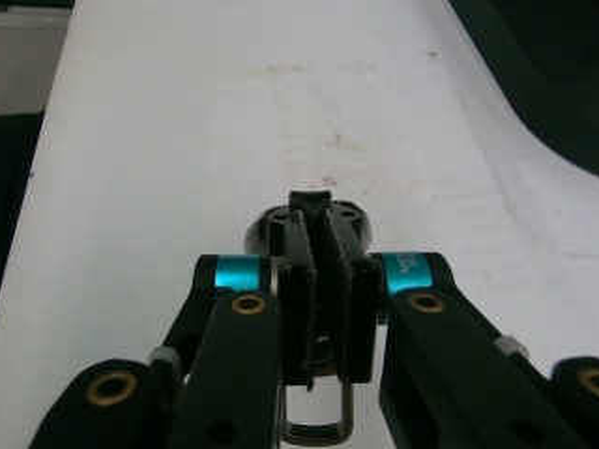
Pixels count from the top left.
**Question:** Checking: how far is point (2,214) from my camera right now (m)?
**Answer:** Approximately 0.37 m.

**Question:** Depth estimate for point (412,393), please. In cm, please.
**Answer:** Approximately 7 cm.

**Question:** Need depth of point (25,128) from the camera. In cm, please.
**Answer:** Approximately 42 cm.

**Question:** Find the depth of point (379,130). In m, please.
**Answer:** Approximately 0.25 m.

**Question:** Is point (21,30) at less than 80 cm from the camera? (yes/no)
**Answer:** No.

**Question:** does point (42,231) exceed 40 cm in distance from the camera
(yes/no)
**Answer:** No.

